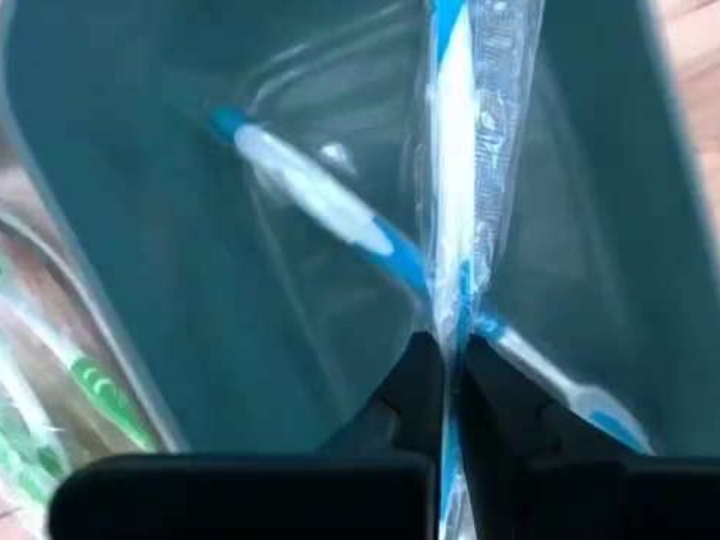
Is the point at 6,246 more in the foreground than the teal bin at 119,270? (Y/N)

N.

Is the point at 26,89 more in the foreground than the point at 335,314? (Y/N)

Y.

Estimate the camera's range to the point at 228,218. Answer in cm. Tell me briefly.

16.4 centimeters or so.

